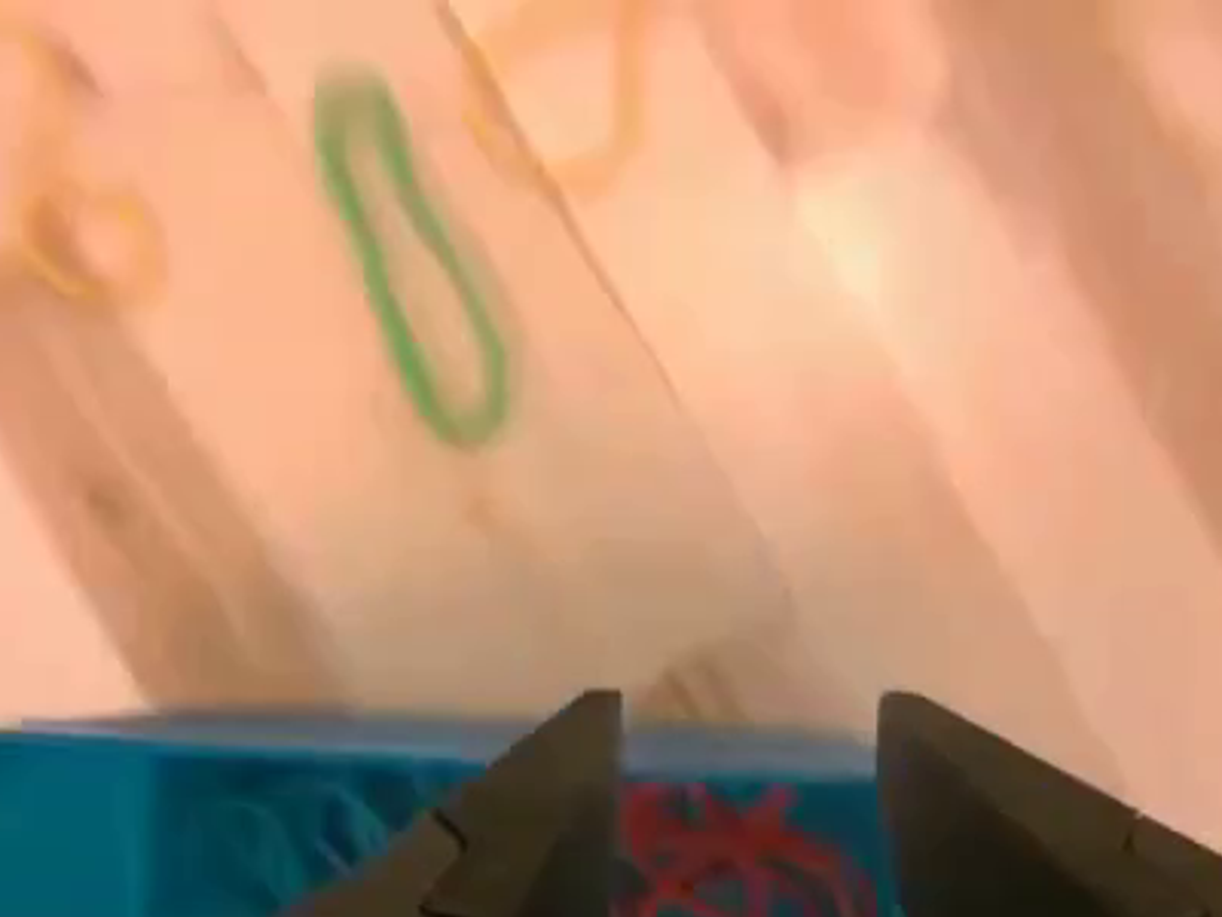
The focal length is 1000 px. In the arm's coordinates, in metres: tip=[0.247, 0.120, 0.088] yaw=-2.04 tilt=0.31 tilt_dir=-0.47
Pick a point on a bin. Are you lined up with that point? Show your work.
Bin: pixel (169, 832)
Where the gripper would land: (710, 619)
Gap right in the picture ~ -0.116 m
Gap up in the picture ~ -0.047 m
Picture right, in the arm's axes = (cos(yaw), sin(yaw)) = (cos(-2.04), sin(-2.04)) = (-0.452, -0.892)
Picture up, in the arm's axes = (-sin(yaw), cos(yaw)) = (0.892, -0.452)
Move = gap right * picture right + gap up * picture up = -0.116 * (-0.452, -0.892) + (-0.047) * (0.892, -0.452) = (0.011, 0.125) m
New position = tip + move = (0.247, 0.120) + (0.011, 0.125) = (0.258, 0.245) m
Length of the move = sqrt(0.011**2 + 0.125**2) = 0.125 m
Lined up (within 0.02 m)? 0.125 >= 0.02, so no
